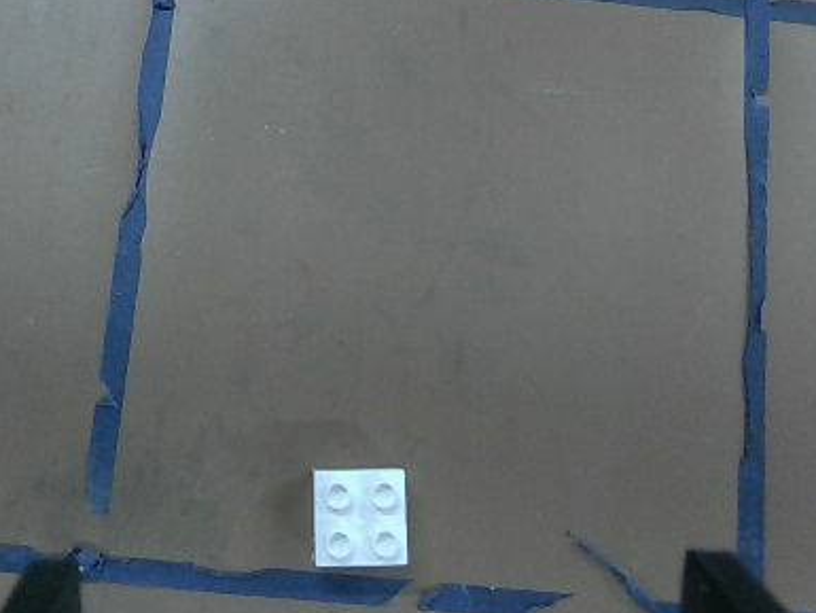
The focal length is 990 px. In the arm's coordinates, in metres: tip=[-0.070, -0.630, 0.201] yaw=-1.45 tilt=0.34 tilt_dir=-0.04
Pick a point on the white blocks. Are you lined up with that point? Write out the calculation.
White blocks: at (365, 514)
Where the gripper would land: (312, 514)
Offset right in the image ≈ 0.018 m
Offset up in the image ≈ 0.000 m
Image right, in the arm's axes = (cos(yaw), sin(yaw)) = (cos(-1.45), sin(-1.45)) = (0.121, -0.993)
Image up, in the arm's axes = (-sin(yaw), cos(yaw)) = (0.993, 0.121)
Move = offset right · image right + offset up · image up = 0.018 · (0.121, -0.993) + 0.000 · (0.993, 0.121) = (0.002, -0.018) m
Target = tip + move = (-0.070, -0.630) + (0.002, -0.018) = (-0.068, -0.648) m
Length of the move = √(0.002² + (-0.018)²) = 0.018 m
Lined up (within 0.02 m)? 0.018 < 0.02, so yes
